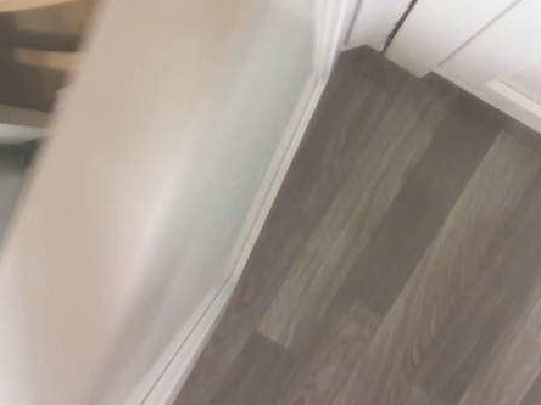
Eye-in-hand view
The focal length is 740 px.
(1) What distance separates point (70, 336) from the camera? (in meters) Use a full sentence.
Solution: The range from the camera to point (70, 336) is 0.109m.
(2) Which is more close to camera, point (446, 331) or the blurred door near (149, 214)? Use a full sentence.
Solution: Weighing point (446, 331) against the blurred door near (149, 214) for camera distance, the nearer is the blurred door near (149, 214).
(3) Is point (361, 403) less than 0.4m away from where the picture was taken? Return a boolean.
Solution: False
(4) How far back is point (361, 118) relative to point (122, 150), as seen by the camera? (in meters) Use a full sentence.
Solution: How much farther point (361, 118) is than point (122, 150) from the camera: 0.776m.
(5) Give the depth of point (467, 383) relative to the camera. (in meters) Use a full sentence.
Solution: The z-distance from the camera to point (467, 383) is 0.899m.
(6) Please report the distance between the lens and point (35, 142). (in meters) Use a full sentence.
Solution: Judging by eye, point (35, 142) is 0.895m from the camera.
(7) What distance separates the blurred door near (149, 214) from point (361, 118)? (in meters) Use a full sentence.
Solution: Going straight from the blurred door near (149, 214) to point (361, 118) covers 0.792m.
